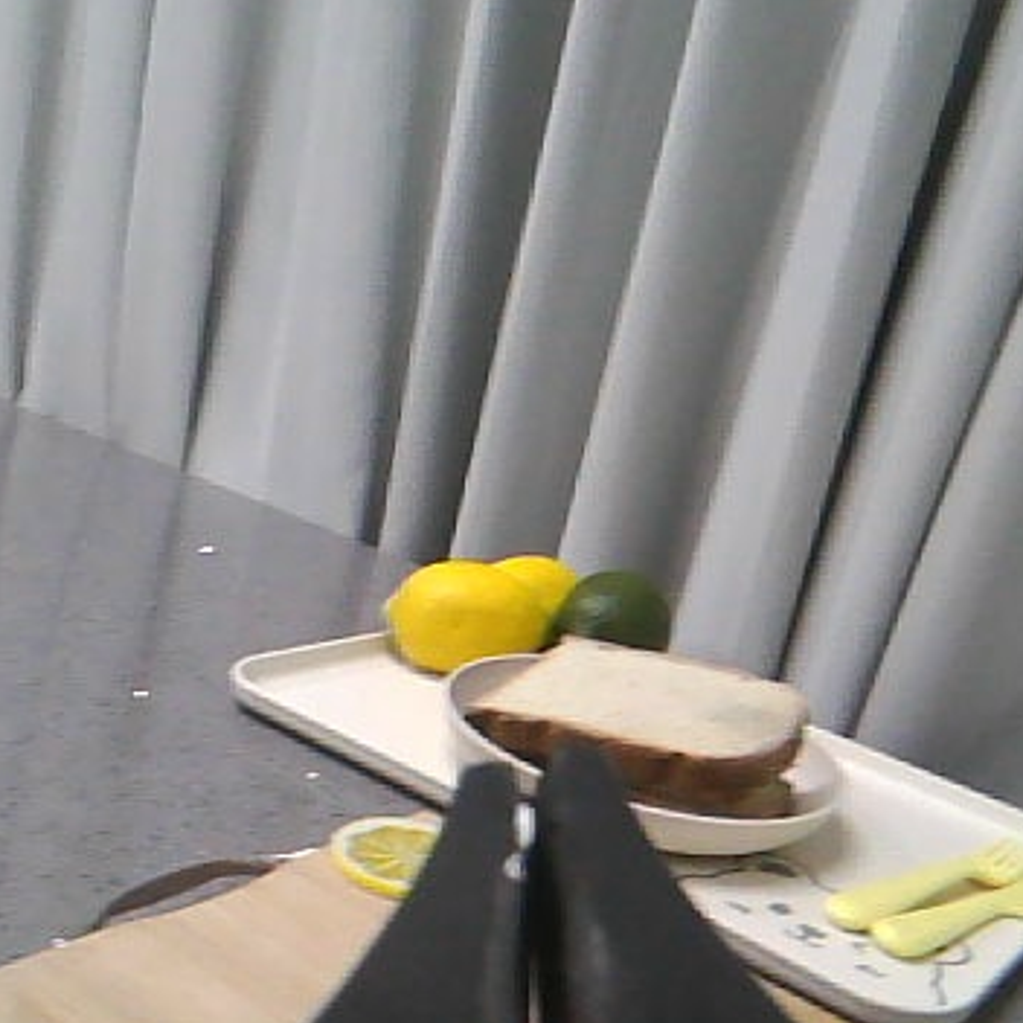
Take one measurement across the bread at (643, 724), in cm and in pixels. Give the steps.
Physical span ≈ 13.8 cm
Edge pixels: (489, 692), (793, 757)
Apparent span = √((793 − 489)² + (757 − 692)²) = 311 px
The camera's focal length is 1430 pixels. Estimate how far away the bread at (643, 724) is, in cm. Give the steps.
Distance = focal length × physical span / apparent span = 1430 × 13.8 / 311 = 63.5 cm
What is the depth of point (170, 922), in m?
0.449
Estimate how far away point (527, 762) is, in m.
0.630
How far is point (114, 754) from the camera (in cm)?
60.6
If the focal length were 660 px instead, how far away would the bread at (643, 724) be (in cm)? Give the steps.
Distance = focal length × physical span / apparent span = 660 × 13.8 / 311 = 29.3 cm
